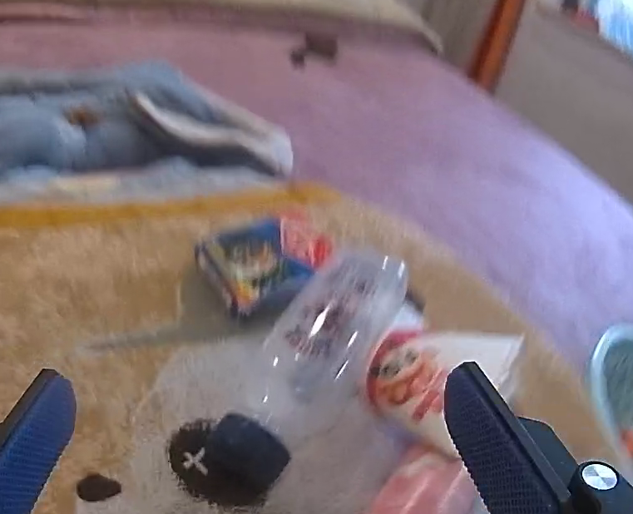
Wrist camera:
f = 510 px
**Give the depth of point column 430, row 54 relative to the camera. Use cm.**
I'd estimate 191.8 cm.

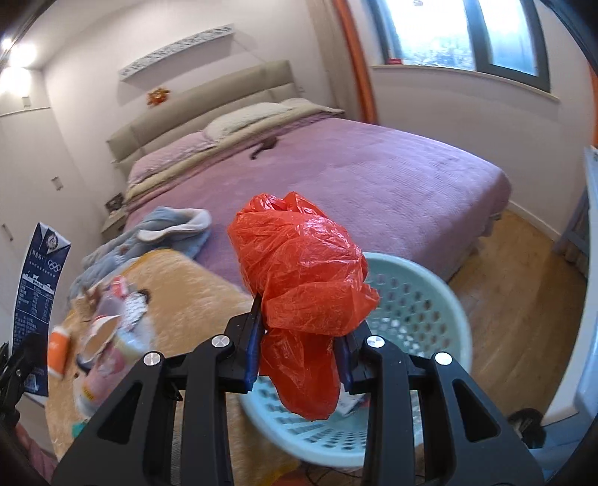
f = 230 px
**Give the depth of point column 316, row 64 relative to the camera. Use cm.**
I'd estimate 199.3 cm.

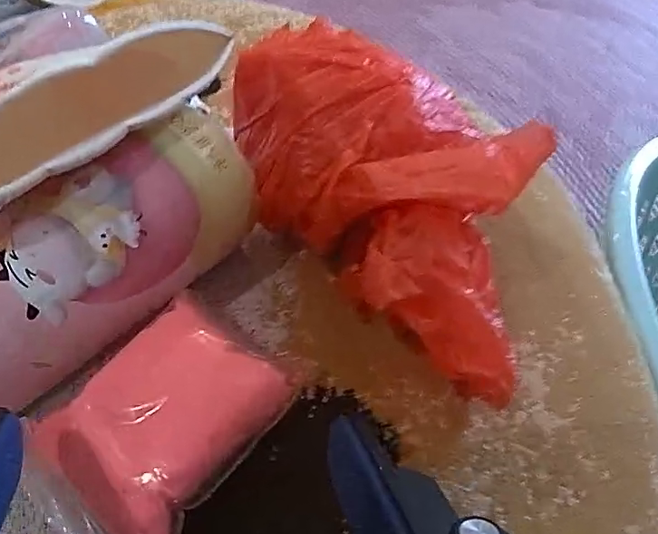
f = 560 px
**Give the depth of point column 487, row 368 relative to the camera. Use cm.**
I'd estimate 12.7 cm.

